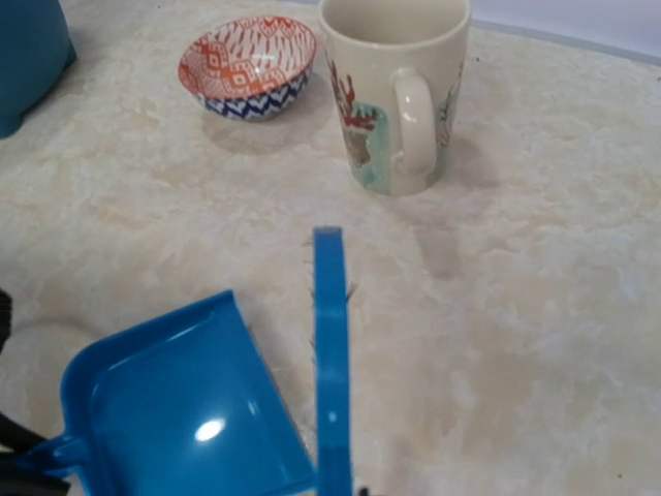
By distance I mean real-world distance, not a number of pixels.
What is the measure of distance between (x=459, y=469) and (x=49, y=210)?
38.0 centimetres

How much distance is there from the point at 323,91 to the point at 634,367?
33.7 cm

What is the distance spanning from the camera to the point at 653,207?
359 mm

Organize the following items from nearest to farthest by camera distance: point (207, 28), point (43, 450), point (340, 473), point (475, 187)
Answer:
point (340, 473), point (43, 450), point (475, 187), point (207, 28)

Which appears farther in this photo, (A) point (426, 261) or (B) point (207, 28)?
(B) point (207, 28)

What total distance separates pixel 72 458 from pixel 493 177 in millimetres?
338

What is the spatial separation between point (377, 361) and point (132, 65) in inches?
16.39

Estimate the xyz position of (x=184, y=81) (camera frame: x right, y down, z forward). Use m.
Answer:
(-0.117, -0.138, 0.417)

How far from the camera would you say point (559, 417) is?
0.284 metres

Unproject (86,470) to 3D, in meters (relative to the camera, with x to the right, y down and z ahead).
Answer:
(-0.125, 0.117, 0.250)

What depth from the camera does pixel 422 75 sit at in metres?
0.286

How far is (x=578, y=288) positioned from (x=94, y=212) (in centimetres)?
37.4

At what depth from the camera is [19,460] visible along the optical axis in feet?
0.803

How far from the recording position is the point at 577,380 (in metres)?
0.295

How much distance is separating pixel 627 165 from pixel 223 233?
0.321 meters

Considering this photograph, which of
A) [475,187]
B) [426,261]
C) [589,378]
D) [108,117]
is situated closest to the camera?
[589,378]

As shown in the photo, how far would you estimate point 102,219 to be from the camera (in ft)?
1.344

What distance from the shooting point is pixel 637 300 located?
319mm

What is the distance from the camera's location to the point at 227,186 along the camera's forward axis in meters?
0.413

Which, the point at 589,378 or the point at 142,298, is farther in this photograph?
the point at 142,298

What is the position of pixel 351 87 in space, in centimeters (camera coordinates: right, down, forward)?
(1.6, -9.7, 31.0)

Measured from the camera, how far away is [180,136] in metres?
0.455

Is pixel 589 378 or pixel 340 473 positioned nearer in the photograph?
pixel 340 473
